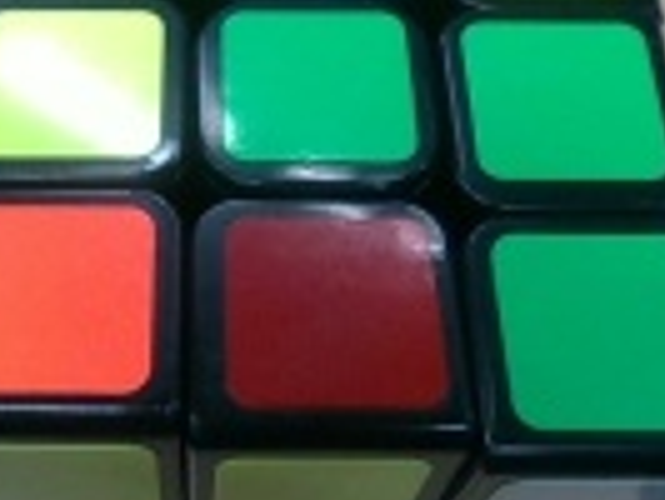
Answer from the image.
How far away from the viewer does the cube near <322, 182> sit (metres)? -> Roughly 0.081 m.
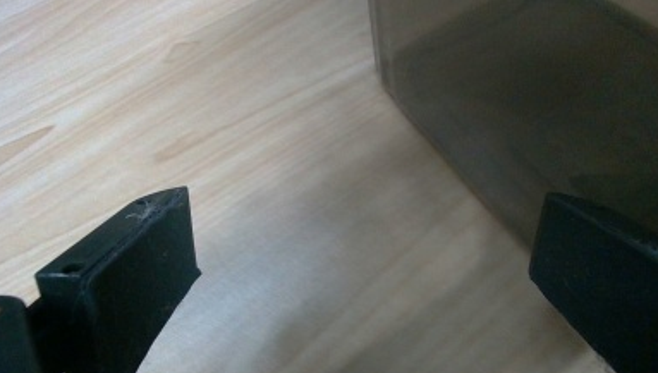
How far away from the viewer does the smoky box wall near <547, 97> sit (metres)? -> Roughly 0.080 m.
